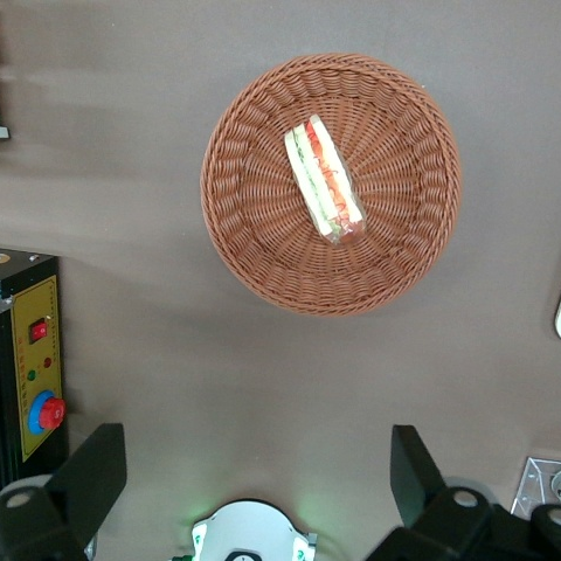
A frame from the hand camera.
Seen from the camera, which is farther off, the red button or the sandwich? the red button
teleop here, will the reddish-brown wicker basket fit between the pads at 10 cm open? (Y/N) N
